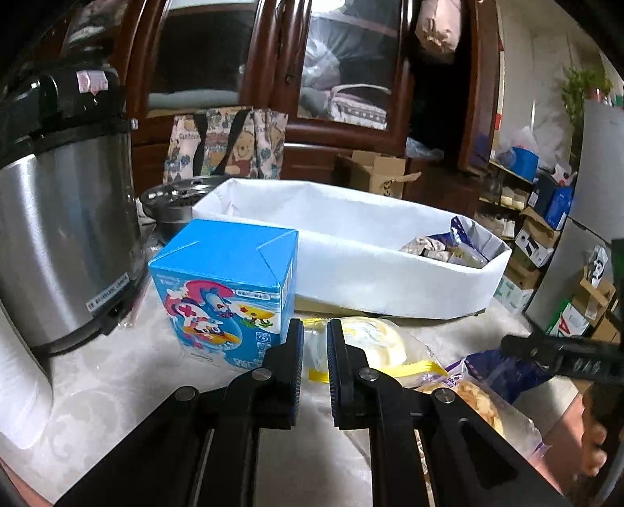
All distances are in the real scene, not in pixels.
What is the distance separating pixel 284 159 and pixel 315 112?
16.8 cm

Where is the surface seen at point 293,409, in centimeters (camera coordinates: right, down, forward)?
(-0.6, 4.8, 6.5)

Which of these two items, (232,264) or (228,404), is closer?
(228,404)

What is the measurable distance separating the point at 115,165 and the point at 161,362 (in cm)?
17.8

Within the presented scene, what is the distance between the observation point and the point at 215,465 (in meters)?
0.038

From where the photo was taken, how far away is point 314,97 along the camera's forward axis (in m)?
0.577

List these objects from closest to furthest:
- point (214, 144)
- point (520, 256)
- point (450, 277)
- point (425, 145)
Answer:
point (450, 277)
point (214, 144)
point (425, 145)
point (520, 256)

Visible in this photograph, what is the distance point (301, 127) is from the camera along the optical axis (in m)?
0.559

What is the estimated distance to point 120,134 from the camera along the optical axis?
0.499 feet

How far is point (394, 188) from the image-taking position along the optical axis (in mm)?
520

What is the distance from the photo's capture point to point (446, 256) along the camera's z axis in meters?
0.250

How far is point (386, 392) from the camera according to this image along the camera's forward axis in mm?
66

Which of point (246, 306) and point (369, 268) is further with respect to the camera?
point (369, 268)

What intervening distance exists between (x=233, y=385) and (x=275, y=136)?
0.481m

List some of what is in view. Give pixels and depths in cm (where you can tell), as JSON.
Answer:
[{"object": "white basket", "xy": [391, 286], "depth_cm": 18.9}, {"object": "wooden cabinet", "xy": [269, 70], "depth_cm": 47.2}, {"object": "table", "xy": [108, 391]}]

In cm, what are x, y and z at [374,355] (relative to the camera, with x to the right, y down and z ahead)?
(4.2, 6.8, 15.2)

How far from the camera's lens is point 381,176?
0.500m

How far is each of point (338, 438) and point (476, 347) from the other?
7.26 inches
